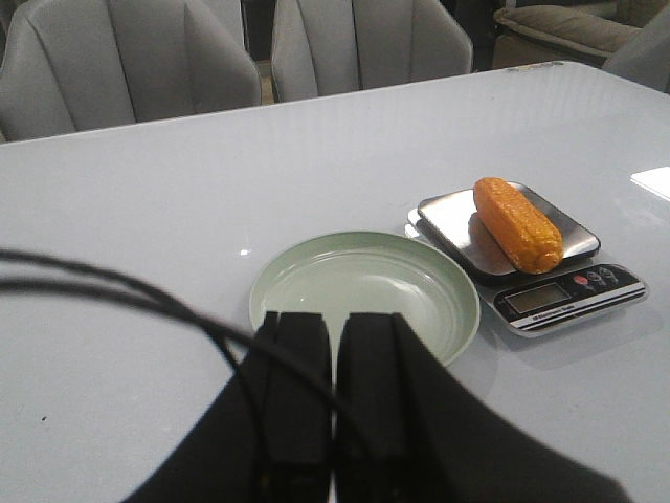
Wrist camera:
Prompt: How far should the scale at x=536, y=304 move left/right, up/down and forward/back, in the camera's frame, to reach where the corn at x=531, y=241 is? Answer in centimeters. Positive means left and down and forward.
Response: (+0.6, -5.4, -0.4)

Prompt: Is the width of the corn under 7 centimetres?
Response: Yep.

